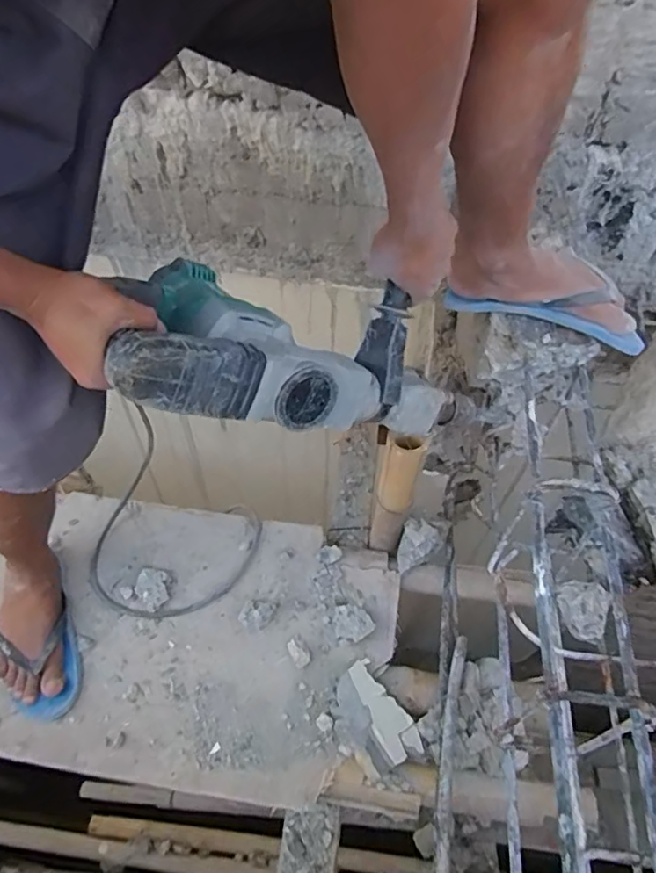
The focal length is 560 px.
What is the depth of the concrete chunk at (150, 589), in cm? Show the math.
Edges: (152, 567), (152, 612)
Real span ≈ 7.2 cm
Span in the image = 612 - 567 = 45 px
Distance from the camera = focal length · real span / span in the image = 560 · 7.2 / 45 = 89.6 cm
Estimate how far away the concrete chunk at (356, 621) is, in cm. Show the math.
Edges: (332, 624), (375, 624)
Real span ≈ 6.4 cm
Span in the image = 375 - 332 = 43 px
Distance from the camera = focal length · real span / span in the image = 560 · 6.4 / 43 = 83.3 cm
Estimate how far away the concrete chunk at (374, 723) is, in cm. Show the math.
Edges: (347, 669), (419, 756)
Real span ≈ 15.4 cm
Span in the image = √((419 - 347)² + (756 - 669)²) = 113 px
Distance from the camera = focal length · real span / span in the image = 560 · 15.4 / 113 = 76.3 cm
